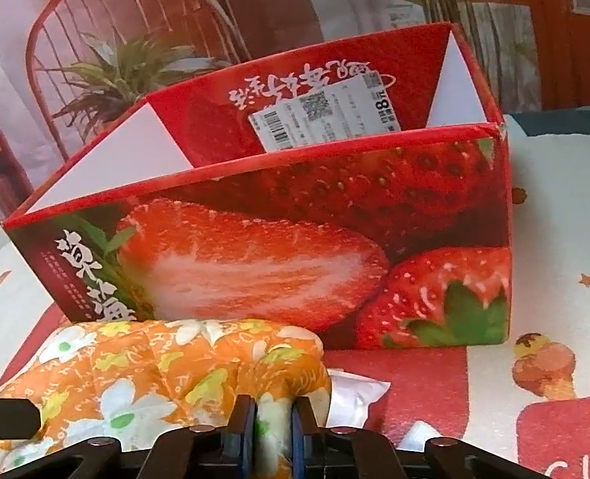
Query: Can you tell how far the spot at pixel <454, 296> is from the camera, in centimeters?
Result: 22.1 cm
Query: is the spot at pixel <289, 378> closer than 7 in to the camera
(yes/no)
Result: yes
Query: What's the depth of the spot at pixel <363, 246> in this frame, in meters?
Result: 0.215 m
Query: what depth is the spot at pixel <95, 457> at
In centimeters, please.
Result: 7.5 cm
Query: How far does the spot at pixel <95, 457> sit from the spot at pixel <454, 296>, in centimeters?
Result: 18.8 cm
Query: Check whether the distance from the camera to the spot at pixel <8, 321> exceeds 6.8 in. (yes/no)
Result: yes
